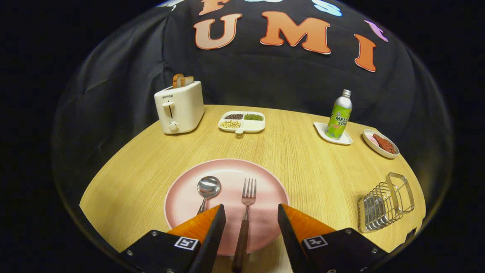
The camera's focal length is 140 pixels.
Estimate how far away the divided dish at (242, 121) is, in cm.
49.4
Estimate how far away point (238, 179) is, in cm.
26.6
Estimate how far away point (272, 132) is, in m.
0.453
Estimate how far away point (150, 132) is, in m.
0.431
